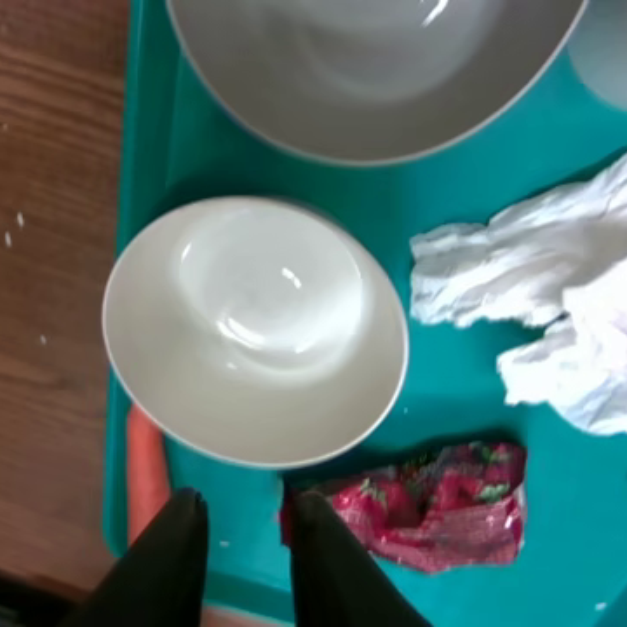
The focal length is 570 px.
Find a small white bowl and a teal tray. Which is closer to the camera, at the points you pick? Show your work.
Small white bowl: at (255, 324), depth ~ 25.8 cm
Teal tray: at (619, 556), depth ~ 28.9 cm
Depths: 25.8 < 28.9
Closer to the camera: small white bowl
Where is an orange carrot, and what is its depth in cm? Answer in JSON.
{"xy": [147, 464], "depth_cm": 30.2}
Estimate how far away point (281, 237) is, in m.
0.238
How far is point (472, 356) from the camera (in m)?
0.252
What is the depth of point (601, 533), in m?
0.285
